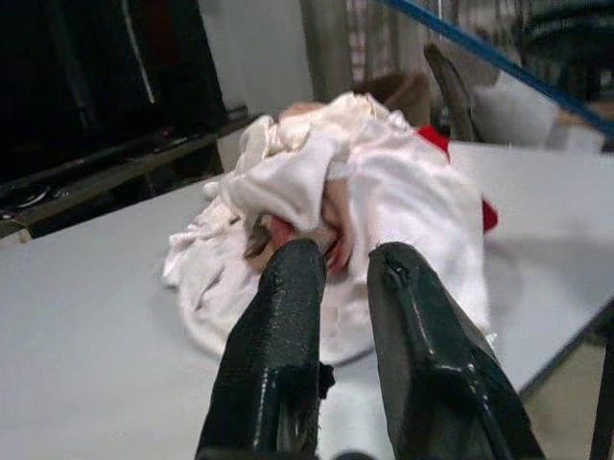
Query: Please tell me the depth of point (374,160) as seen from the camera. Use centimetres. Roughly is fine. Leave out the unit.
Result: 33
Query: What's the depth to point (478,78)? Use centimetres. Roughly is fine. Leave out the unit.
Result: 105
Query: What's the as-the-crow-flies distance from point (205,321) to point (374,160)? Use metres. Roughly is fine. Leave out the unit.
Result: 0.20
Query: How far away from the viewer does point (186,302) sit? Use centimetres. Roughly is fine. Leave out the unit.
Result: 36
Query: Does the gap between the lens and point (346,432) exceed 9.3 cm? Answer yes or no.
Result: Yes.
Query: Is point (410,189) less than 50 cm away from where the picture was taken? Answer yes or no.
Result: Yes.
